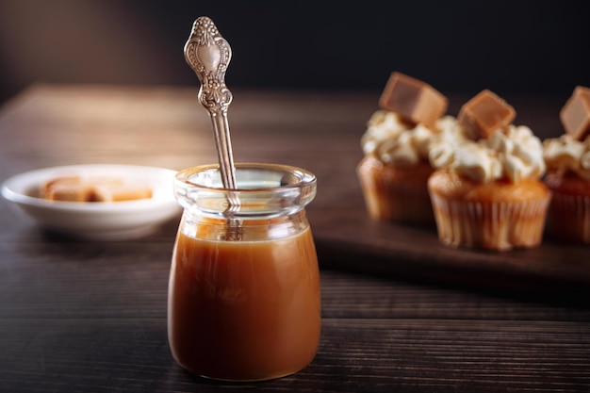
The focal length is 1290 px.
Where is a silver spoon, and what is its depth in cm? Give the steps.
Pixel: (213, 88)
Endpoints: (202, 16), (230, 208)
Size in the image = sqrt((230 - 202)^2 + (208 - 16)^2) = 194 px
Actual size: about 8.1 cm
Distance = focal length * actual size / size in the image = 1290 * 8.1 / 194 = 53.9 cm
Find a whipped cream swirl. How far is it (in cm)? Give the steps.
Pixel: (492, 155)
Endpoints: (430, 156), (542, 155)
Size in the image = sqrt((542 - 430)^2 + (156 - 155)^2) = 112 px
Actual size: about 6.1 cm
Distance = focal length * actual size / size in the image = 1290 * 6.1 / 112 = 70.3 cm
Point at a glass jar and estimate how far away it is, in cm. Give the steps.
Pixel: (245, 274)
Endpoints: (241, 380), (247, 163)
Size in the image = sqrt((247 - 241)^2 + (380 - 163)^2) = 217 px
Actual size: about 9.1 cm
Distance = focal length * actual size / size in the image = 1290 * 9.1 / 217 = 54.1 cm
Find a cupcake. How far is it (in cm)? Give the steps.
Pixel: (488, 181)
Endpoints: (484, 90), (492, 249)
Size in the image = sqrt((492 - 484)^2 + (249 - 90)^2) = 159 px
Actual size: about 8.7 cm
Distance = focal length * actual size / size in the image = 1290 * 8.7 / 159 = 70.6 cm
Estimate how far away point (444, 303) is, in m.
0.635
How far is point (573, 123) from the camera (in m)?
0.724
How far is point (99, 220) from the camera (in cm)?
70.8
